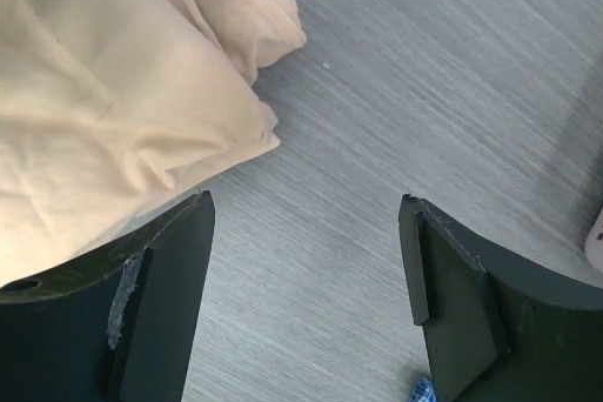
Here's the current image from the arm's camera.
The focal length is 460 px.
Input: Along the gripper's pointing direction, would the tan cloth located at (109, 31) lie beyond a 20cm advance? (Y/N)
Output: N
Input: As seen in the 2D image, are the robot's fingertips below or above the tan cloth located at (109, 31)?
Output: below
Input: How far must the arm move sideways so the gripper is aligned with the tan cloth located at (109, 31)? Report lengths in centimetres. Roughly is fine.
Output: left: 9cm
